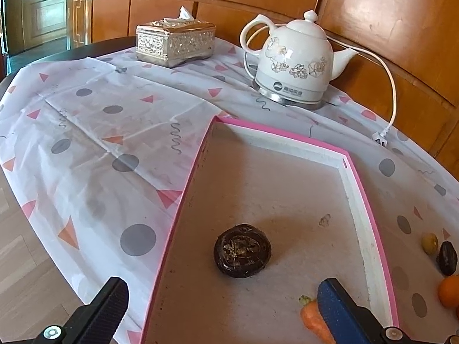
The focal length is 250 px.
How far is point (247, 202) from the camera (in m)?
0.253
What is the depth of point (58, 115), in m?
0.316
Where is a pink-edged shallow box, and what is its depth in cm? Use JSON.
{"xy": [225, 343], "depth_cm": 15.9}
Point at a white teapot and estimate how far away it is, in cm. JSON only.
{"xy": [298, 63], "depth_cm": 39.0}
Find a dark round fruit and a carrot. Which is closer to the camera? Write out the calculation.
Dark round fruit: at (241, 251), depth ≈ 18.6 cm
Carrot: at (310, 314), depth ≈ 16.6 cm
Depths: 16.6 < 18.6
Closer to the camera: carrot
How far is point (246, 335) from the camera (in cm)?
16.6
